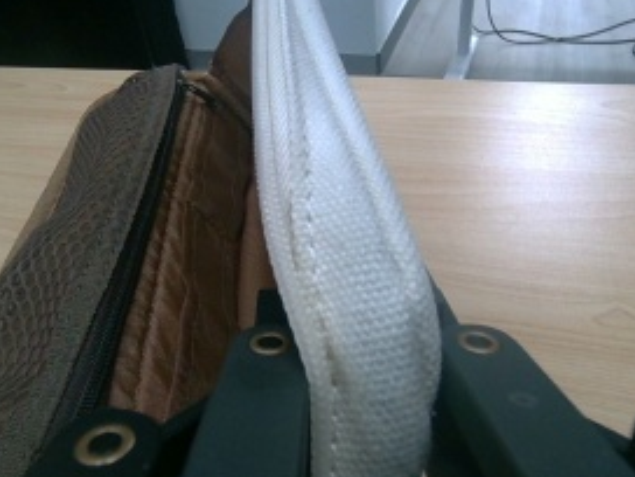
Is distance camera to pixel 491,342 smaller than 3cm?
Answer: nope
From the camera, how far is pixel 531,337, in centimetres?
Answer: Pixel 531,337 sits about 21.4cm away.
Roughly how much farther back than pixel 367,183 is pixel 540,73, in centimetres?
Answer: Around 152.4cm, I think.
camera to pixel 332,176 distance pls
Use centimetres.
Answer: Pixel 332,176 sits about 8.1cm away.
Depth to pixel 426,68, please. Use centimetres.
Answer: I'd estimate 171.5cm.
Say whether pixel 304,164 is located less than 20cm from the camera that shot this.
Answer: yep
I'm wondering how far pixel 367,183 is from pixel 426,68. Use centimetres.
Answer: That's roughly 176.4cm.
